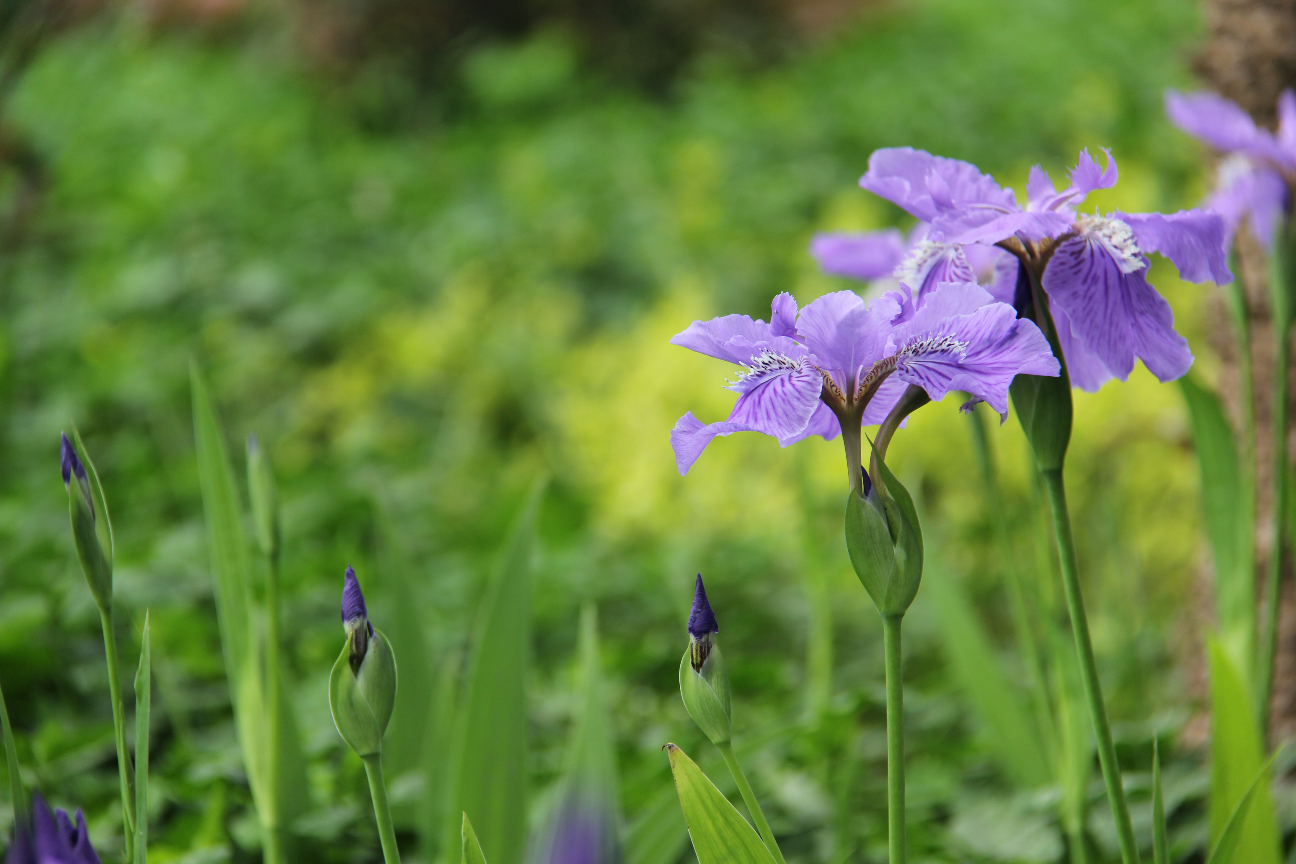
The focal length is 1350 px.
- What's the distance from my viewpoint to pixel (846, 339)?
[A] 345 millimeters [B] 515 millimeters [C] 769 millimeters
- [A] 345 millimeters
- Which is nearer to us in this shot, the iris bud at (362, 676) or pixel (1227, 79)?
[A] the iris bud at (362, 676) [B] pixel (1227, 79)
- [A] the iris bud at (362, 676)
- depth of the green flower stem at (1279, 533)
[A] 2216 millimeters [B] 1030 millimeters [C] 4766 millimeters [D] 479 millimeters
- [D] 479 millimeters
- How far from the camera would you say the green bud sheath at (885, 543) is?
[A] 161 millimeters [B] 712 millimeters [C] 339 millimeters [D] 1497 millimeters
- [C] 339 millimeters
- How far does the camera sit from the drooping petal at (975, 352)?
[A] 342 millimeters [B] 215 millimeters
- [A] 342 millimeters
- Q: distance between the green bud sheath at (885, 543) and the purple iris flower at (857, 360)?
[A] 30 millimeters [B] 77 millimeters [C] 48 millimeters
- [C] 48 millimeters
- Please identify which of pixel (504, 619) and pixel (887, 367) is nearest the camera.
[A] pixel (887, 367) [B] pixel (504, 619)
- [A] pixel (887, 367)
